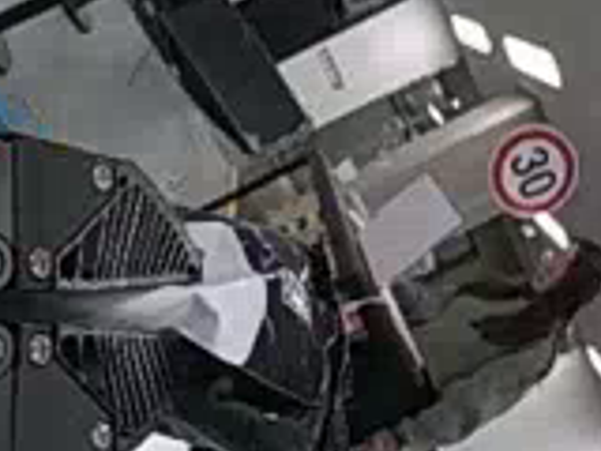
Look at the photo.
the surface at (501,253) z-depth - 25.4ft.
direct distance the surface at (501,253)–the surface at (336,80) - 7.3ft.
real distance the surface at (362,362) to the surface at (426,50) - 18.7ft.
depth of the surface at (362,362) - 7.8ft.
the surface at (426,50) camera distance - 25.0ft.
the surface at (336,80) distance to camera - 24.7ft.
